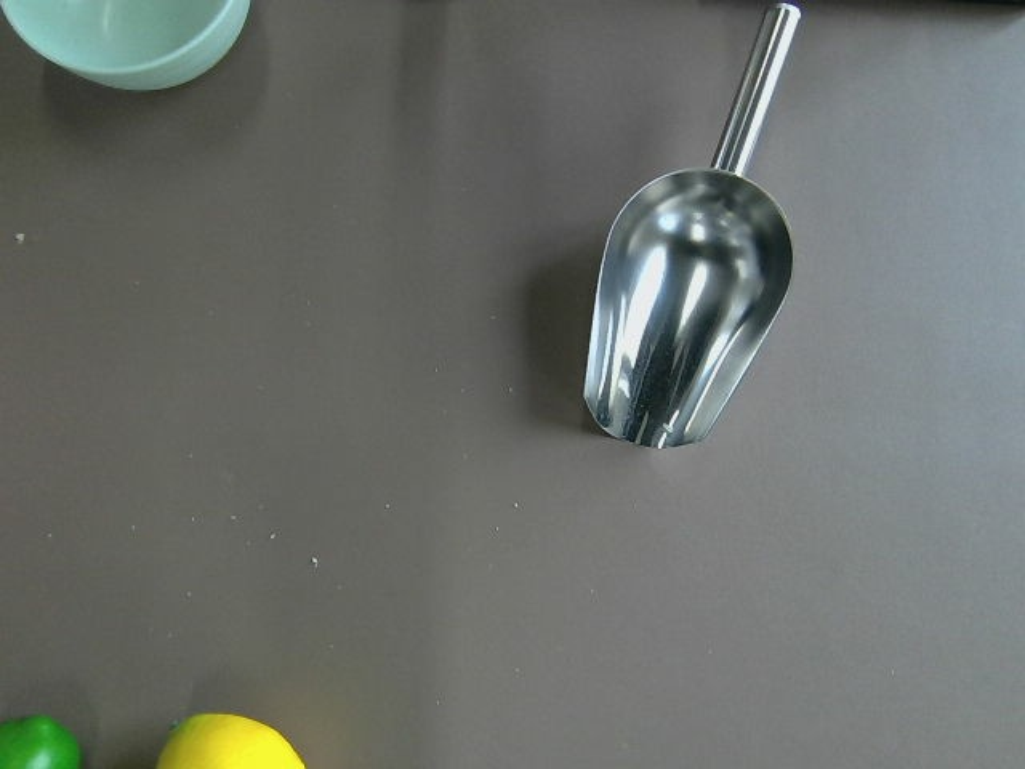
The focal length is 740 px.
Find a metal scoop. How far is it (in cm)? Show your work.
Pixel: (695, 263)
Edges: (623, 208), (789, 238)
Apparent span = sqrt((789 - 623)^2 + (238 - 208)^2) = 169 px
Actual span ≈ 8.4 cm
Distance from the camera = focal length * actual span / apparent span = 740 * 8.4 / 169 = 36.8 cm
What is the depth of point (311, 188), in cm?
42.9
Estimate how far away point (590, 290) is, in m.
0.418
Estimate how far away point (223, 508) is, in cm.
40.6
